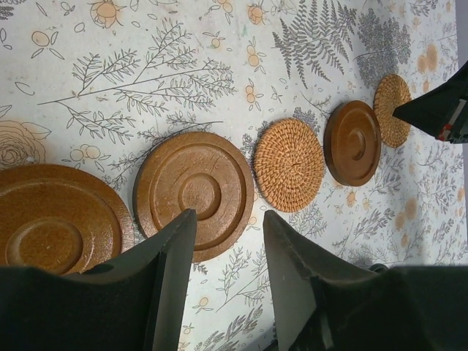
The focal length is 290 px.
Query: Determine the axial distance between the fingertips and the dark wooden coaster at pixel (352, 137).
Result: About 19.1 centimetres along the axis.
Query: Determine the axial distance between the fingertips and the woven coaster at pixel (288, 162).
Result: About 12.4 centimetres along the axis.
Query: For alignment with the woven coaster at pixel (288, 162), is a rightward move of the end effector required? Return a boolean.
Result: True
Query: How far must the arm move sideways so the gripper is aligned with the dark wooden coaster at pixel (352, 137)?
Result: 15.2 centimetres to the right, approximately.
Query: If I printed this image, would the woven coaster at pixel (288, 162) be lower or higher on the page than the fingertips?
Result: The woven coaster at pixel (288, 162) is higher in the image.
